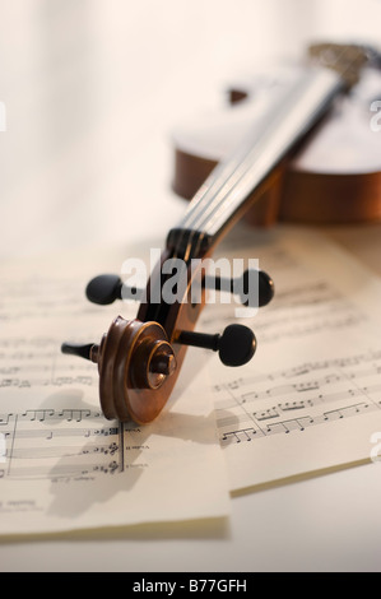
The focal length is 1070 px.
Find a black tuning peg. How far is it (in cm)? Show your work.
Pixel: (224, 343)
Edge pixels: (177, 338), (255, 348)
Apparent size = sqrt((255 - 177)**2 + (348 - 338)**2) = 79 px
Physical size ~ 3.9 cm
Depth = focal length * physical size / apparent size = 1070 * 3.9 / 79 = 52.8 cm
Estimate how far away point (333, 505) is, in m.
0.51
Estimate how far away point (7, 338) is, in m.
0.62
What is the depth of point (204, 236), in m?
0.58
